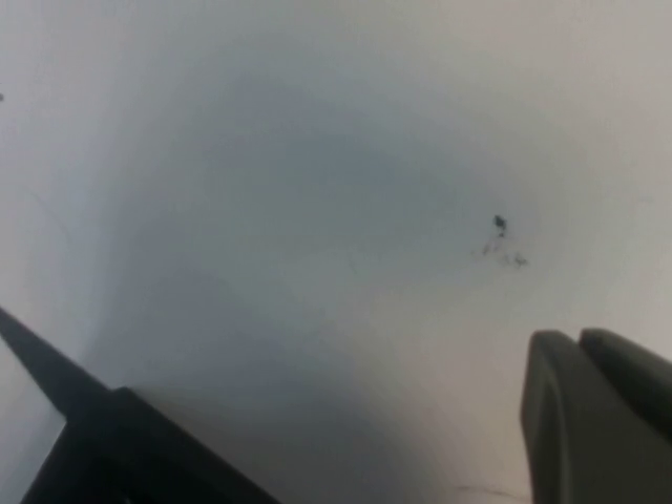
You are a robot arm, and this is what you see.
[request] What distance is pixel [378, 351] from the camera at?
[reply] About 8.0 inches
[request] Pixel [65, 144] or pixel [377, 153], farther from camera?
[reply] Pixel [65, 144]
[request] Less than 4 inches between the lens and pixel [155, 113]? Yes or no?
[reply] No
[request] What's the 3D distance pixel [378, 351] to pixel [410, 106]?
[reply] About 3.0 inches
